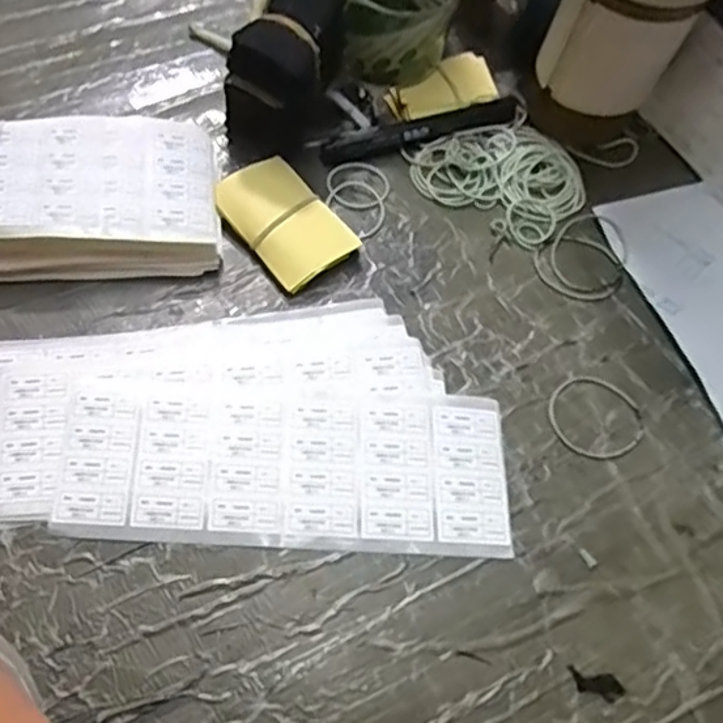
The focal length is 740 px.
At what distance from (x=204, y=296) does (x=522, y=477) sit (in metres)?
0.22

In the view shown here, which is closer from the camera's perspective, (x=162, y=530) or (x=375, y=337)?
(x=162, y=530)

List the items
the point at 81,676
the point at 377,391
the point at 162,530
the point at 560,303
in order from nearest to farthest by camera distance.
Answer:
the point at 81,676 < the point at 162,530 < the point at 377,391 < the point at 560,303

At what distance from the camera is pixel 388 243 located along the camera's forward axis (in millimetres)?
510

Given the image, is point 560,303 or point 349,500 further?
point 560,303

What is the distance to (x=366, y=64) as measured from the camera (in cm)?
53.4

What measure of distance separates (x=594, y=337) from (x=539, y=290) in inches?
1.80

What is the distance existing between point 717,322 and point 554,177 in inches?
5.61

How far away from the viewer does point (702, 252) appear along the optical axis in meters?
0.54

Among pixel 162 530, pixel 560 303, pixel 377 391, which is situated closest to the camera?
pixel 162 530

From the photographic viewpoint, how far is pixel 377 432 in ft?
1.45

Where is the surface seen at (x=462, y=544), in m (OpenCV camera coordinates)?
(0.054, 0.102, 0.424)

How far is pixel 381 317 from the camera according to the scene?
1.583 ft

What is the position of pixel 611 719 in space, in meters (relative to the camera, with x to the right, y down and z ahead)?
(0.124, 0.181, 0.394)

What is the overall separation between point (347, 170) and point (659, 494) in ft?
0.95

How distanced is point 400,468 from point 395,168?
0.754 ft

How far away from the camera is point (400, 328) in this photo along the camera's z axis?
0.48 metres

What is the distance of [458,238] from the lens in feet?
1.71

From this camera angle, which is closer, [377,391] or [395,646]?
[395,646]

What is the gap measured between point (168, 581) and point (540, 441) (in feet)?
0.76

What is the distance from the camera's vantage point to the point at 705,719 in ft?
1.32

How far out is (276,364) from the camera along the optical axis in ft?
1.49

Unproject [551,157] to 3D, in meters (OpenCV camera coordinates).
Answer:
(0.131, -0.144, 0.549)
